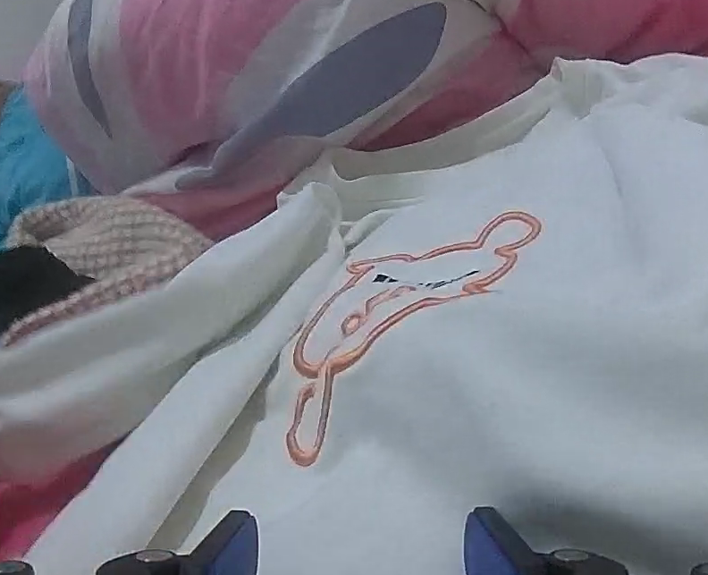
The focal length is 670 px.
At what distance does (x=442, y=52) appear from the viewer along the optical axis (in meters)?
0.439

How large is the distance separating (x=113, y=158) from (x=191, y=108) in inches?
5.54

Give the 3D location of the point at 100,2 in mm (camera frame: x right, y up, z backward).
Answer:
(-207, 242, -491)

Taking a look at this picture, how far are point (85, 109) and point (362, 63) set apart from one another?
28.0cm

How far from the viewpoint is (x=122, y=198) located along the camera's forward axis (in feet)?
1.847

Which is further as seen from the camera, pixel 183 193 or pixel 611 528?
pixel 183 193

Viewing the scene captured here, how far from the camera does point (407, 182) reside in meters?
0.451

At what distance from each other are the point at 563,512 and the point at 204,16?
416 millimetres

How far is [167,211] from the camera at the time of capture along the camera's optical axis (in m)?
0.528

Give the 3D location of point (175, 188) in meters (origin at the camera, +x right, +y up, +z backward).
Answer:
(-0.140, 0.081, -0.514)

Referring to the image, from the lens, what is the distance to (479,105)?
0.466m

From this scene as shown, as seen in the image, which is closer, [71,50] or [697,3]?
[697,3]

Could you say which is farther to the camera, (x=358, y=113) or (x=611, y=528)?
(x=358, y=113)

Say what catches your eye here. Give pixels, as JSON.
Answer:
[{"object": "white sweatshirt", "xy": [660, 356]}]

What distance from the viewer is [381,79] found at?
17.15 inches

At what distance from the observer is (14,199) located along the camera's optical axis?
83.9 centimetres

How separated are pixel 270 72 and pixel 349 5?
0.246 feet

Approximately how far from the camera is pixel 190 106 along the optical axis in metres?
0.488
